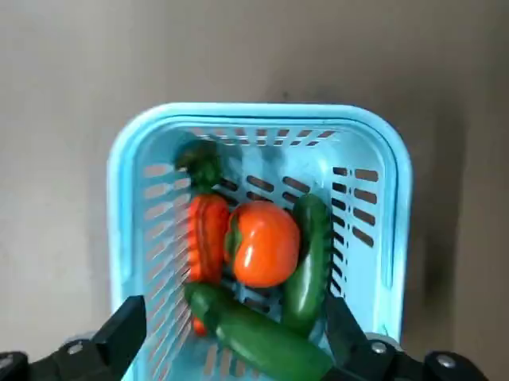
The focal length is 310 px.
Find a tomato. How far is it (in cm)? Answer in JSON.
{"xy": [262, 238], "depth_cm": 28.3}
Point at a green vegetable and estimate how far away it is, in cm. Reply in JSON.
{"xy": [271, 348], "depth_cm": 28.7}
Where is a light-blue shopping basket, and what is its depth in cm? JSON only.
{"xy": [339, 154], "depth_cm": 29.2}
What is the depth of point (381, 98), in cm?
34.1
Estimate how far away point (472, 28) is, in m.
0.331
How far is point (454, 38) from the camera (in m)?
0.332
